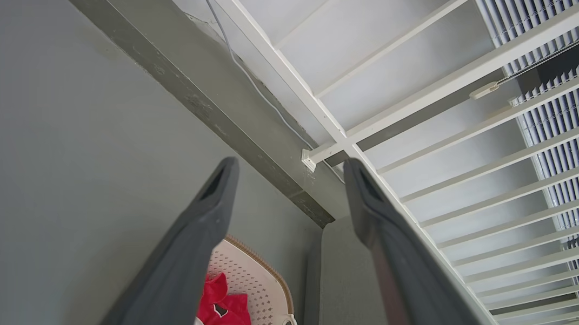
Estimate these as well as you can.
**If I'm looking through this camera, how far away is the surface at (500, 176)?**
105.8 cm

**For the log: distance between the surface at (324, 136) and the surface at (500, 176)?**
71.7 cm

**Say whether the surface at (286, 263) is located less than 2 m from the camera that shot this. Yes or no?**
yes

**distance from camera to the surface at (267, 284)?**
55.0 cm

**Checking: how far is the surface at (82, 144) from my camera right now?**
47.3 cm

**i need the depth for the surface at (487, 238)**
120.0 cm

